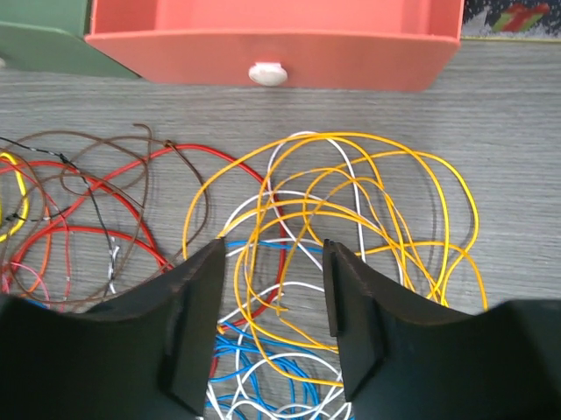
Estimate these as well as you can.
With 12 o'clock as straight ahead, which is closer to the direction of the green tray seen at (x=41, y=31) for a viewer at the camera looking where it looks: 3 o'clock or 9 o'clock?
9 o'clock

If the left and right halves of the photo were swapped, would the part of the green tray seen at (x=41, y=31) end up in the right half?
yes

